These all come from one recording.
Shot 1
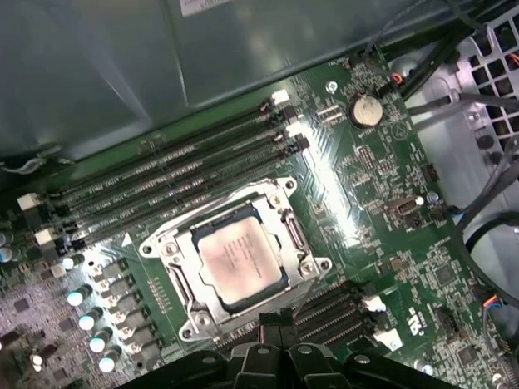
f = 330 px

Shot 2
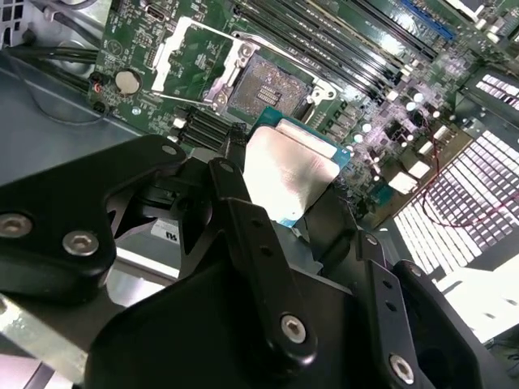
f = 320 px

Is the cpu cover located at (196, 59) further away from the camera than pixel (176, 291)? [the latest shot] yes
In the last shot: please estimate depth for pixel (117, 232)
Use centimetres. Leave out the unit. 9.4
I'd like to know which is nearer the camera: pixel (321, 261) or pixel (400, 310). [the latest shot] pixel (400, 310)
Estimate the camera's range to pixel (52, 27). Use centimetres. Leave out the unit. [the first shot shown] 8.4
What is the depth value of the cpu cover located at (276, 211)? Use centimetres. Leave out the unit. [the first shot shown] 20.3
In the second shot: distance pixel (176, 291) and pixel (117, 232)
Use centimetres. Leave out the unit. 3.8
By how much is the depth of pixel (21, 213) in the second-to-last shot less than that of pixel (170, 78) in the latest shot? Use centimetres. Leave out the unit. 9.7
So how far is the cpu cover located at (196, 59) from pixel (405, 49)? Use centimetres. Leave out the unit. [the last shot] 17.4
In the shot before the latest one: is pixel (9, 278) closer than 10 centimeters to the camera no
